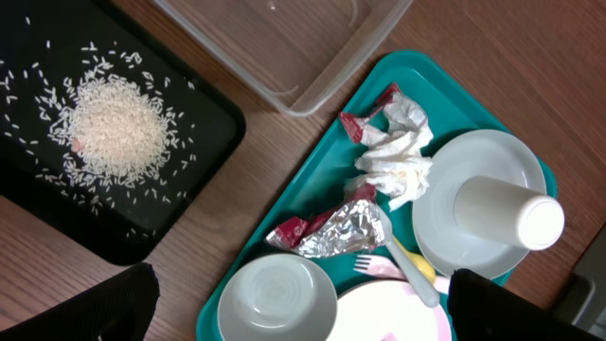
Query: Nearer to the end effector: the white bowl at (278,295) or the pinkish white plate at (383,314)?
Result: The white bowl is the nearer one.
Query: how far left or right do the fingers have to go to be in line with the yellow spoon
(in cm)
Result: Just about 13.4 centimeters right.
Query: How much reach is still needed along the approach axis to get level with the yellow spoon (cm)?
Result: That'd be 20.8 centimeters.
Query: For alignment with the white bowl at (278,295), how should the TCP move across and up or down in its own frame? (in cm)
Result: The gripper should go 2.8 centimeters left and 20.7 centimeters down.
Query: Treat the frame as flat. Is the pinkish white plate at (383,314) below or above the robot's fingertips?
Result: In the frame, the pinkish white plate at (383,314) is below the robot's fingertips.
